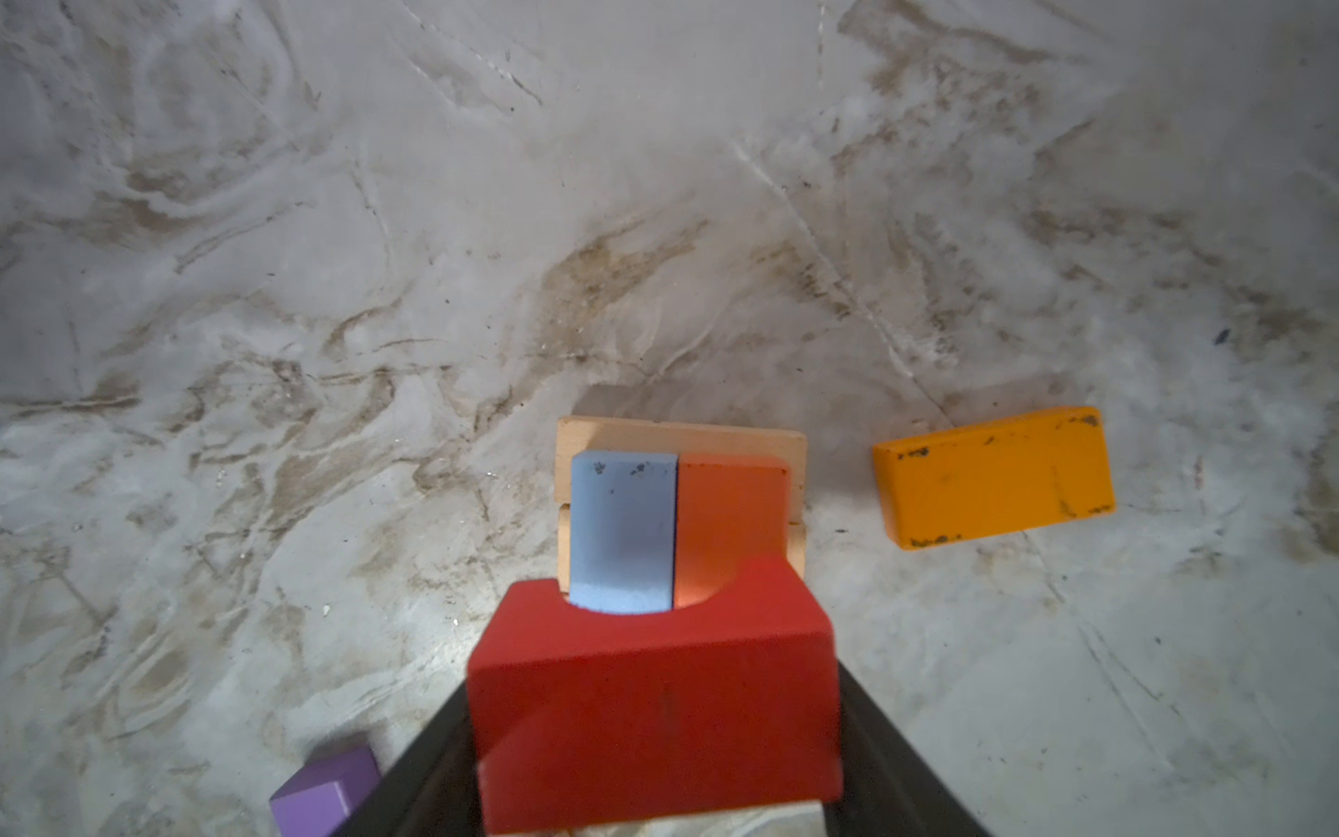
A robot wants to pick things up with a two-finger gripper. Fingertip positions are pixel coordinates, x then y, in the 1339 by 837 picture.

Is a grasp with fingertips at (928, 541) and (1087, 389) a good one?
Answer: No

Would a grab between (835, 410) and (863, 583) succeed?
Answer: No

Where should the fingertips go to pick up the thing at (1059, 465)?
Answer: [[962, 383], [992, 561]]

